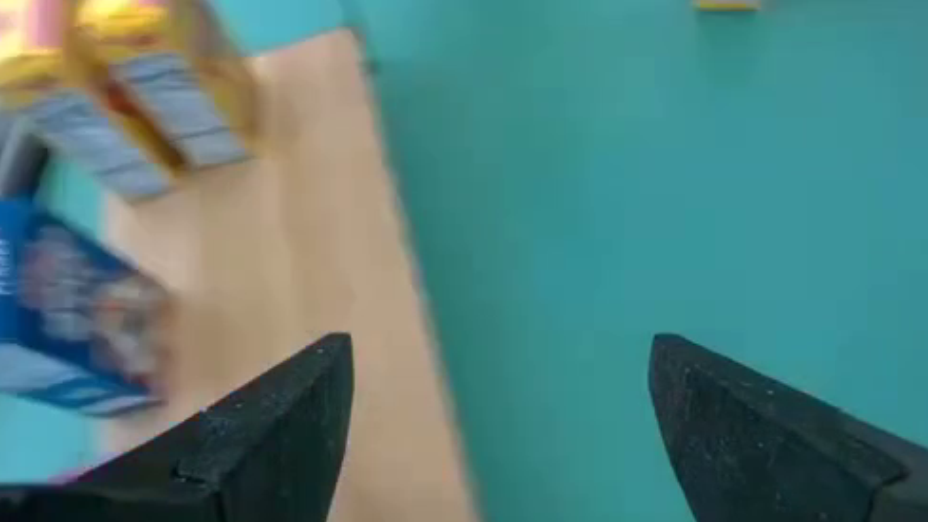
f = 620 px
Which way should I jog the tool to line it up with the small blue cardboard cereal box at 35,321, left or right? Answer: left
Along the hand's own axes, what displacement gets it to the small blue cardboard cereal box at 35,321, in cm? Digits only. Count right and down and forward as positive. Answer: -18.3, 5.8, 13.2
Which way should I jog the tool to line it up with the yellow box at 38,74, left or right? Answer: left
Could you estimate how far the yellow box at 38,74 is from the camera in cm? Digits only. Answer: 30.7
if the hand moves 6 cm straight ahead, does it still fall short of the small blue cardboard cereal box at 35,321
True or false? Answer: True
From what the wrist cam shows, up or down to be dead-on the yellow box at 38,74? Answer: up
